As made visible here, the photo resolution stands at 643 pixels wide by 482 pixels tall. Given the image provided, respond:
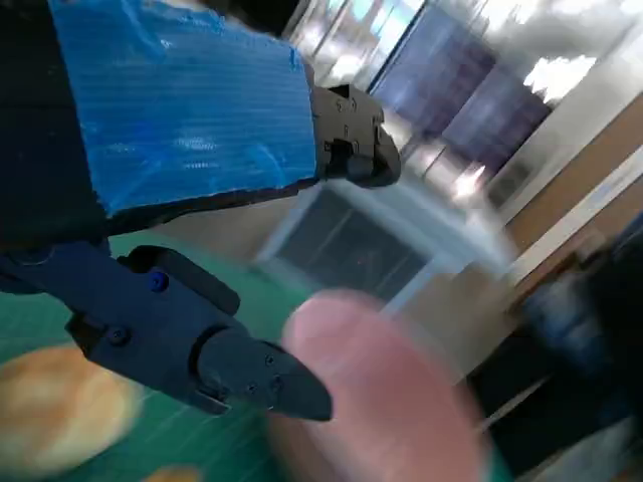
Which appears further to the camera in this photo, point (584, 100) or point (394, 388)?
point (584, 100)

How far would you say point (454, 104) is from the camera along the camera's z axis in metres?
1.303

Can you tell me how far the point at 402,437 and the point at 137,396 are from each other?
0.819 ft

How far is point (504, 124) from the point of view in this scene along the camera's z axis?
4.316ft

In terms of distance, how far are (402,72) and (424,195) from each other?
397 mm

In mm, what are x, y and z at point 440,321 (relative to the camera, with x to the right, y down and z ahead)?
(755, 491, 2469)

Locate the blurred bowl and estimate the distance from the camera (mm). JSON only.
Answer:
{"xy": [382, 403], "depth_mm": 410}

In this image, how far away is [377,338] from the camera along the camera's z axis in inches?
16.40

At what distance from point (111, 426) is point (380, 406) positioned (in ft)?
0.859

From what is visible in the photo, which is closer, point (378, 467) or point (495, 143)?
point (378, 467)

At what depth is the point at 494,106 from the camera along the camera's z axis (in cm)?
129.5

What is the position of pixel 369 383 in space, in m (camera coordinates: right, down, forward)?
(0.052, 0.148, 0.417)

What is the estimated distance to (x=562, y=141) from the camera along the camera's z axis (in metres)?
4.141

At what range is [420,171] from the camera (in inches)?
56.38

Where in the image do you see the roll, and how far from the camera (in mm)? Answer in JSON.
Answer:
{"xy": [55, 407], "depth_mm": 214}

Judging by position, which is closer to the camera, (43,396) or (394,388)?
(43,396)

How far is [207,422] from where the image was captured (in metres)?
0.313

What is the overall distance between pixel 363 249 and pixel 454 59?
706mm

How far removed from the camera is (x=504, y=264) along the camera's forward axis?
1.209m
